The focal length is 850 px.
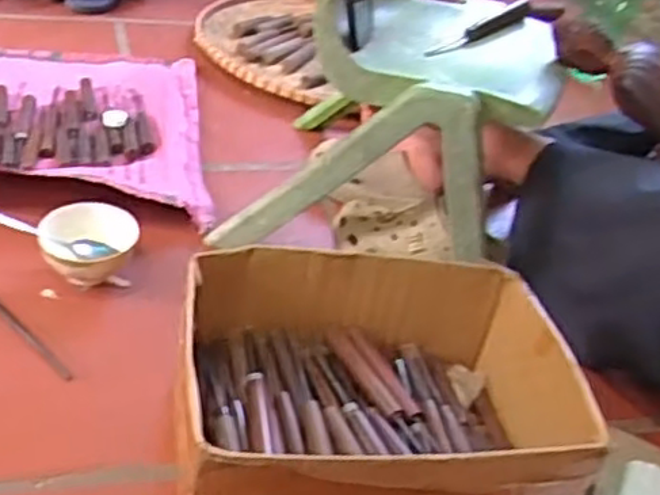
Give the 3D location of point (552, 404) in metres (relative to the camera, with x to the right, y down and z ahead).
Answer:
(0.197, 0.140, 0.782)

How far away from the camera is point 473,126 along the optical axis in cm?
89.9

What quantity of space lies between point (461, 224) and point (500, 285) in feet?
0.387

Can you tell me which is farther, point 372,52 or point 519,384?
point 372,52

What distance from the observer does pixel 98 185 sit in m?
1.013

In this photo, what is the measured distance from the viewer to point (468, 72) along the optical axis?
100.0 centimetres

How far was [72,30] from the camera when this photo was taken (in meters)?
1.521

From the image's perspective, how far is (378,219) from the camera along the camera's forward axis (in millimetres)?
1048

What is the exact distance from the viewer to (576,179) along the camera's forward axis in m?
0.947

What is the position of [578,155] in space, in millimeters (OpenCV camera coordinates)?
(267, -101, 939)

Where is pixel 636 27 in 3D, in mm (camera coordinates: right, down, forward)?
(735, -532, 2093)

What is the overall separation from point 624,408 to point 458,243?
25.2 cm

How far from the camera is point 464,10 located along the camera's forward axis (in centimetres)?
111.0

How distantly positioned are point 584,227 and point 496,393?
22.2 centimetres

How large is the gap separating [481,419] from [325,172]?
31.8cm

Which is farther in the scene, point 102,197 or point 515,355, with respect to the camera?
point 102,197

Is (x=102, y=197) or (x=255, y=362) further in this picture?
(x=102, y=197)

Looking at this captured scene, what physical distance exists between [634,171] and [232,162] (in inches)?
22.62

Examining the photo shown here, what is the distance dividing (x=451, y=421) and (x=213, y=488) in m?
0.260

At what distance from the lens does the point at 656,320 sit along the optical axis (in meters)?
0.881

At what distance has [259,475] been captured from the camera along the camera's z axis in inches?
23.91
